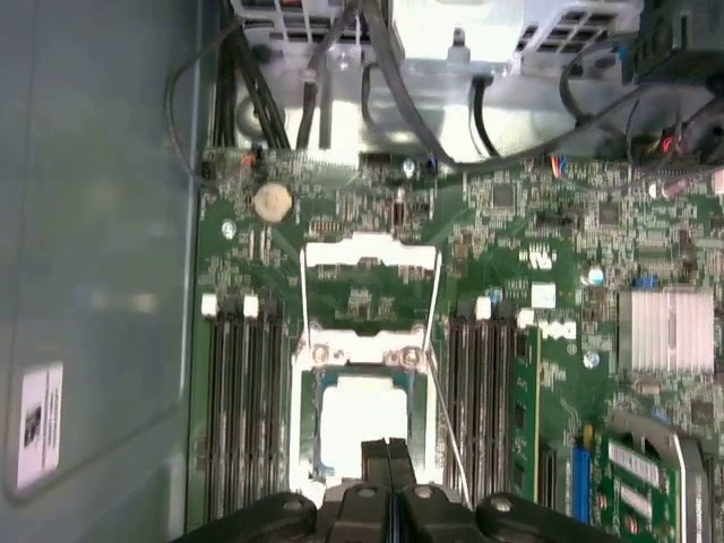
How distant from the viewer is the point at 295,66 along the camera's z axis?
259mm

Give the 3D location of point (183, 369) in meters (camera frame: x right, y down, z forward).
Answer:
(-0.089, 0.047, 0.227)

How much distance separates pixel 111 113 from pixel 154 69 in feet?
0.14

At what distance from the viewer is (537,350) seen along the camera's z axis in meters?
0.20

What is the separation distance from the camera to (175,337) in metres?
0.22

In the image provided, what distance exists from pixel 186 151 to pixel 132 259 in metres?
0.07

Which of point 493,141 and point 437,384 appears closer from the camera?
point 437,384

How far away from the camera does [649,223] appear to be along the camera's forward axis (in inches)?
9.52

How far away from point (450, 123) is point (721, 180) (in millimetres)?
150

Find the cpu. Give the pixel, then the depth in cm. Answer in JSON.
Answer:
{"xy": [362, 422], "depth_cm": 22.6}

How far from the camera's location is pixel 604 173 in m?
0.24

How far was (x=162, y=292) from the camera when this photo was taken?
203 mm

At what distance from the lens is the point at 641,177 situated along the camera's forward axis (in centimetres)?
24.2

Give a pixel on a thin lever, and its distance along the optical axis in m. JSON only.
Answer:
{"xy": [447, 420], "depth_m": 0.230}

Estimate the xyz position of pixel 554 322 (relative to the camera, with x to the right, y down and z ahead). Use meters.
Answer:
(0.104, 0.025, 0.238)

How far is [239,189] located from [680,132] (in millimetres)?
233

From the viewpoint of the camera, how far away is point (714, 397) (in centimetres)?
23.8

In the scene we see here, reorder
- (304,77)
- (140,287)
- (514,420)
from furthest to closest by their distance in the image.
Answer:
(304,77), (514,420), (140,287)
